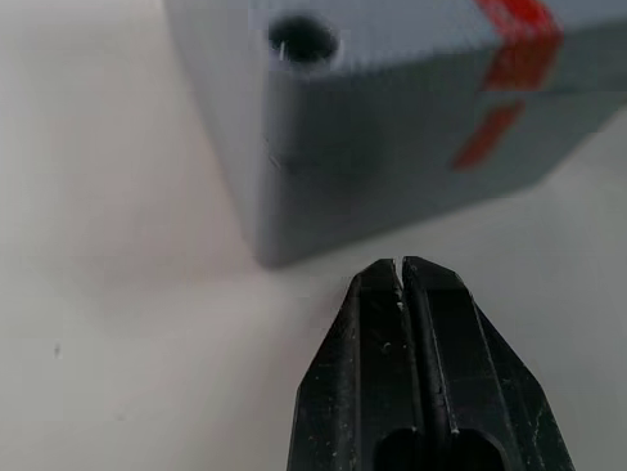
the grey box @ (454, 81) depth value = 6 cm
spatial distance pixel (500, 143) to the grey box @ (454, 81) = 3 cm
depth at pixel (449, 115) = 7 cm
estimated depth of pixel (474, 358) = 6 cm
